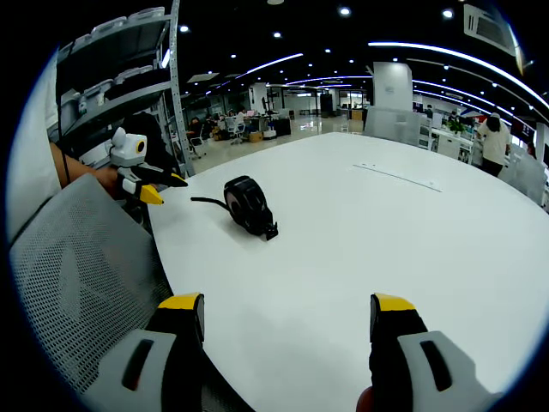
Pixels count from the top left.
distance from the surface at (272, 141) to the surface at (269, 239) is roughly 4.45 metres
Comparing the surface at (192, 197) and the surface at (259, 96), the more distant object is the surface at (259, 96).
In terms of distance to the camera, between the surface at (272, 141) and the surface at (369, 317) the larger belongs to the surface at (272, 141).
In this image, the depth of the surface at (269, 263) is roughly 0.25 metres.
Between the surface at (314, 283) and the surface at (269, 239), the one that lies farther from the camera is the surface at (269, 239).
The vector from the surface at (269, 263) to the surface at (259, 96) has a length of 6.81 metres.
